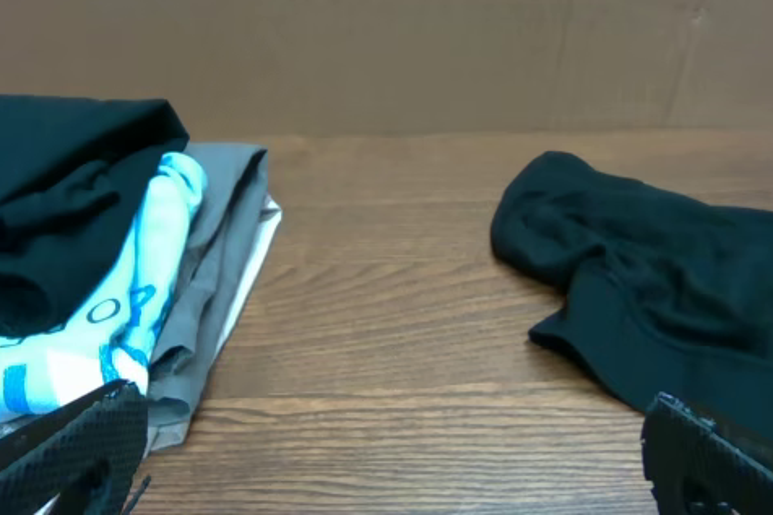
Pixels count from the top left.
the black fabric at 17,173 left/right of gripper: left
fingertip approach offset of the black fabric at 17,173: 18.3 centimetres
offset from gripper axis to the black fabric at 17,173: left: 19.8 centimetres, down: 2.3 centimetres
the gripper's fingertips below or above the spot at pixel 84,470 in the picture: above
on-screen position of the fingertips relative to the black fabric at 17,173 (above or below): below
